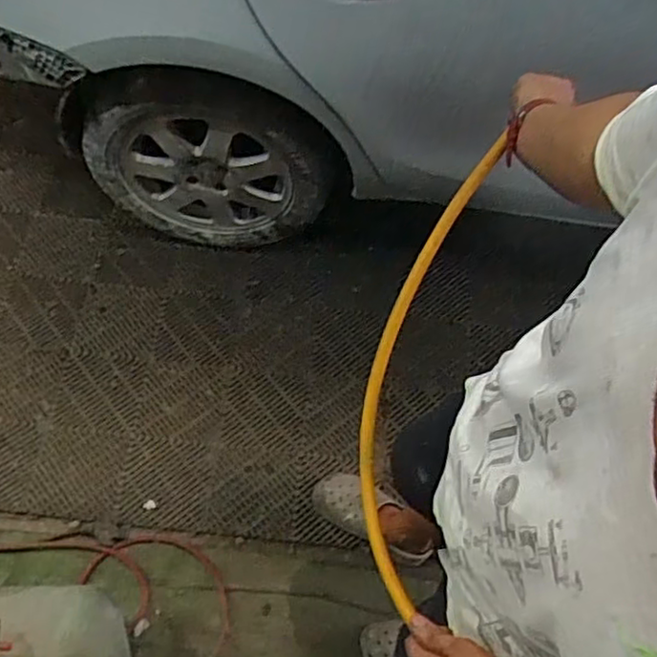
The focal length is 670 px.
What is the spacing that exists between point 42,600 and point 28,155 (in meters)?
1.367

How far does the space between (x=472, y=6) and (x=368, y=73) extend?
0.224 m

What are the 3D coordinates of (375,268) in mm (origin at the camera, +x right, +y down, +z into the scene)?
(127, -160, 1805)

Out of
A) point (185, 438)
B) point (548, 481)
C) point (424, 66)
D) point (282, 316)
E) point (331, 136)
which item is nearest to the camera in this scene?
point (548, 481)

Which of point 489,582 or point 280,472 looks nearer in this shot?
point 489,582

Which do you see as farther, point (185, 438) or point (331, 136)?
point (185, 438)

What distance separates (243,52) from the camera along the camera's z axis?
4.165 feet

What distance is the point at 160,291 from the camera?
1815 mm

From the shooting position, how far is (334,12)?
1.173 meters

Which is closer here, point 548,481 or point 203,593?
point 548,481

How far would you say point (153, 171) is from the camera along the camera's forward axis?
5.278ft

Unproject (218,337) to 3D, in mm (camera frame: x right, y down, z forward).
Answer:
(-287, 24, 1755)

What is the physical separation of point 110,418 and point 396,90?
3.282 feet

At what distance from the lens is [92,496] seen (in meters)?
1.534

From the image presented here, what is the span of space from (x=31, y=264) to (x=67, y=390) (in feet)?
1.313

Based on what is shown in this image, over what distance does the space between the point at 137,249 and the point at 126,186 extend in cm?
26.6

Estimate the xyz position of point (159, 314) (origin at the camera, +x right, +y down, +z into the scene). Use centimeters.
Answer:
(-44.6, -3.7, 178.5)

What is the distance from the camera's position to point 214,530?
1510 millimetres

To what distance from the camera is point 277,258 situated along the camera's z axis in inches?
71.53

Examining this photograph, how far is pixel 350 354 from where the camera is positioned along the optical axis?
5.744ft

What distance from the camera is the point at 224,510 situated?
1528 millimetres

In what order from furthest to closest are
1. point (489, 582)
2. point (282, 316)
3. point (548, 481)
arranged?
point (282, 316), point (489, 582), point (548, 481)

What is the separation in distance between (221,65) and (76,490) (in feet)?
3.208
